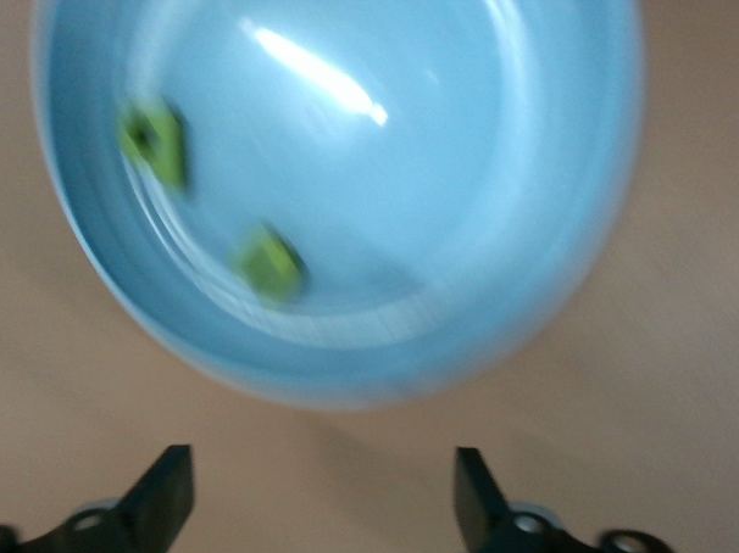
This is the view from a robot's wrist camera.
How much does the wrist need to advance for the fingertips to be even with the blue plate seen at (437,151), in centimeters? 1.2 cm
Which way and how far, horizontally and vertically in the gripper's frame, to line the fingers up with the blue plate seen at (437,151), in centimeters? 4.0 cm to the right; 11.3 cm up
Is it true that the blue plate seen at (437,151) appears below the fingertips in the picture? no
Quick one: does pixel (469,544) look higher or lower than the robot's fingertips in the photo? lower
